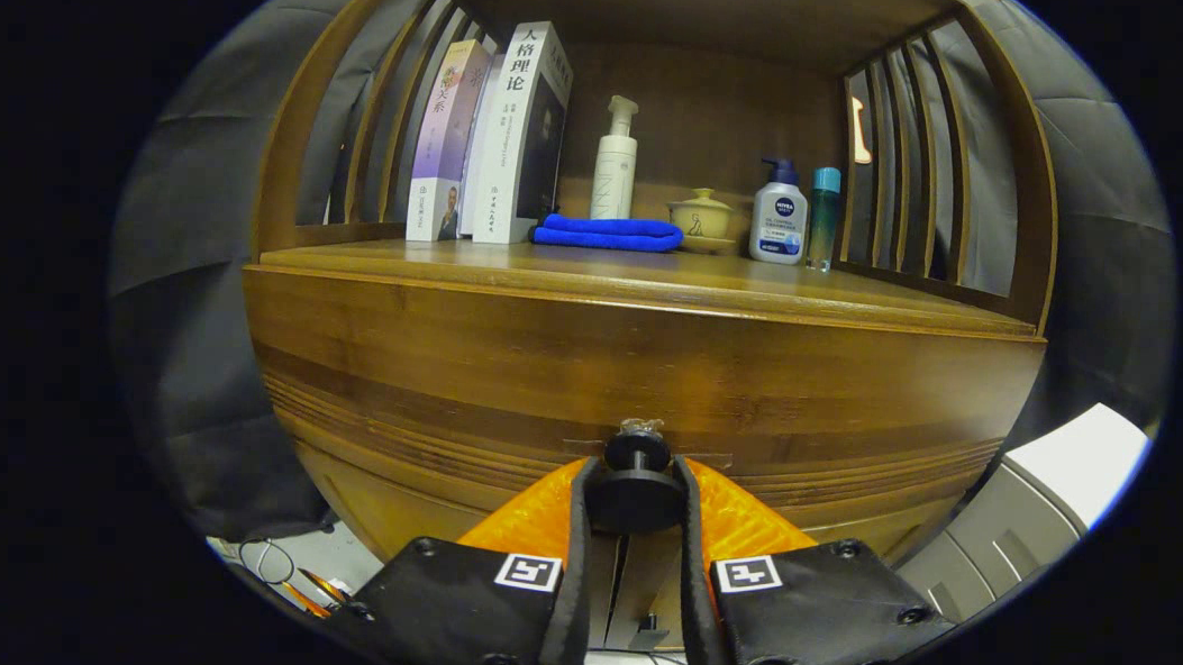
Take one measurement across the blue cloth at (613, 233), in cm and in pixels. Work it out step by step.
Physical span ≈ 13.3 cm
Opposite edges: (535, 228), (682, 238)
Apparent span = √((682 − 535)² + (238 − 228)²) = 147 px
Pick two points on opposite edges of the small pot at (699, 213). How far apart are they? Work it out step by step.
Physical span ≈ 6.7 cm
Opposite edges: (669, 209), (731, 215)
Apparent span = √((731 − 669)² + (215 − 209)²) = 62 px
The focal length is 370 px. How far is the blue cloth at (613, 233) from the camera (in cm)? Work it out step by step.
Depth = focal length × physical span ÷ apparent span = 370 × 13.3 ÷ 147 = 33.5 cm
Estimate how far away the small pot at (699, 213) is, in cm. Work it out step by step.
Depth = focal length × physical span ÷ apparent span = 370 × 6.7 ÷ 62 = 40.0 cm
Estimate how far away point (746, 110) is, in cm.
42.4
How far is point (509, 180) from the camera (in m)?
0.273
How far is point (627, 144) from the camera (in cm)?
35.2
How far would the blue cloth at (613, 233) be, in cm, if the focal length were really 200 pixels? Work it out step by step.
Depth = focal length × physical span ÷ apparent span = 200 × 13.3 ÷ 147 = 18.1 cm
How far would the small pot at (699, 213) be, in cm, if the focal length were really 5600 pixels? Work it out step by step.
Depth = focal length × physical span ÷ apparent span = 5600 × 6.7 ÷ 62 = 605.2 cm
